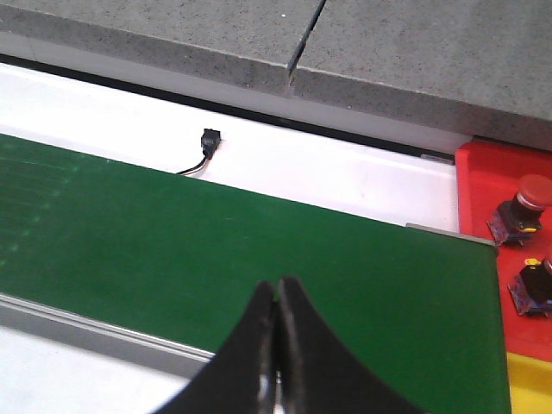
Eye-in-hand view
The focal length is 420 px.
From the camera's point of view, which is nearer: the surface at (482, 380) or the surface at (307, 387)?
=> surface at (307, 387)
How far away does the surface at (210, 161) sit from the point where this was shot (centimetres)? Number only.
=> 50.2
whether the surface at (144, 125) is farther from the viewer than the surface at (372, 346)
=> yes
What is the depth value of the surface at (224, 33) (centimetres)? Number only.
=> 50.8
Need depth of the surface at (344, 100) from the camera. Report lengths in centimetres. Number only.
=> 48.8
